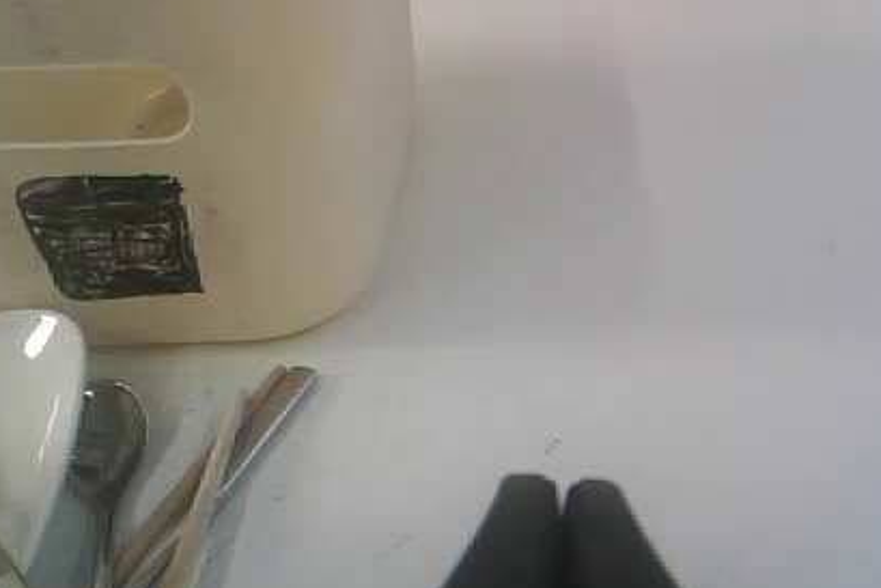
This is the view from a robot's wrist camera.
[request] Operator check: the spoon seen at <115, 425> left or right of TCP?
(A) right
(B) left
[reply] (B) left
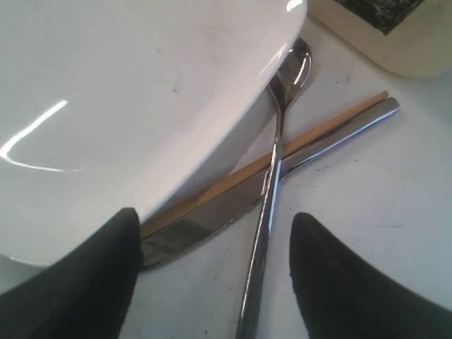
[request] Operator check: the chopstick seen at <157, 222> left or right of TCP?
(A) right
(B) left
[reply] (B) left
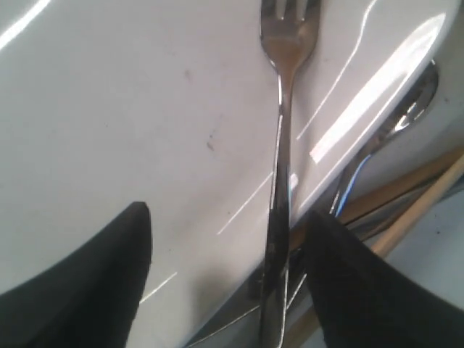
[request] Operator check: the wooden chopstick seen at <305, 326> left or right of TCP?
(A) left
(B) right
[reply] (B) right
